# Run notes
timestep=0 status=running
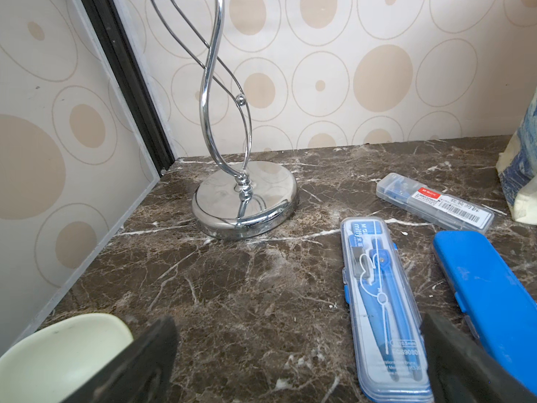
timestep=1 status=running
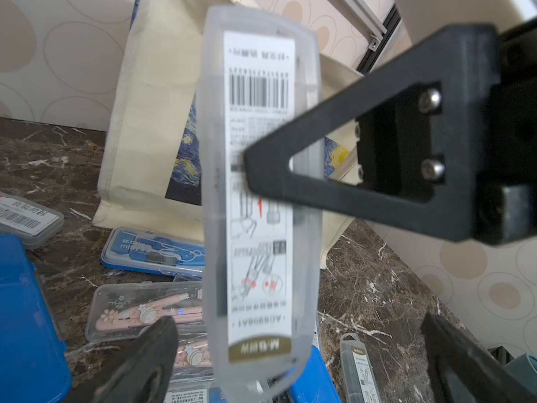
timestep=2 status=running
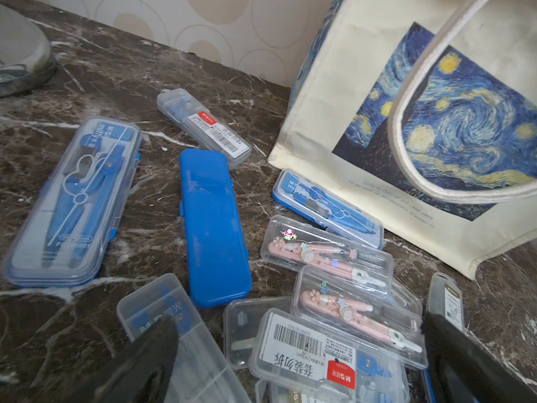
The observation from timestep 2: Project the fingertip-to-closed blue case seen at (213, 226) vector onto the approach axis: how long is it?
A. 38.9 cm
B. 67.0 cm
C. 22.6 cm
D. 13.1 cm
D.
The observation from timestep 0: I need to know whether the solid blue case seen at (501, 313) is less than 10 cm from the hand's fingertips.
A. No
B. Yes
A.
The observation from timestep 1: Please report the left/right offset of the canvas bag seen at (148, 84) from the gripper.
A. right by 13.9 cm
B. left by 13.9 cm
B.
